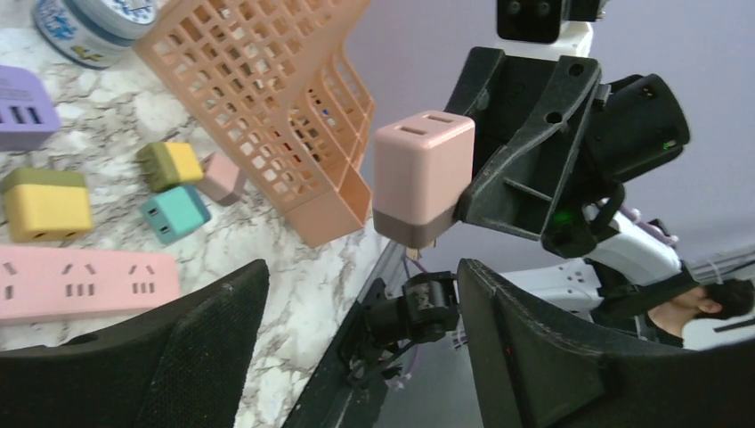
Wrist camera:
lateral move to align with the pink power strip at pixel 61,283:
197 millimeters left.
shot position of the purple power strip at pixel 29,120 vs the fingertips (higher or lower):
Higher.
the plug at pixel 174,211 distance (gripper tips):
261 millimeters.
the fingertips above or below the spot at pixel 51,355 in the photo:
Above.
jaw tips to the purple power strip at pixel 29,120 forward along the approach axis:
139 millimeters.
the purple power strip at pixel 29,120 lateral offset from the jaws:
232 millimeters left.
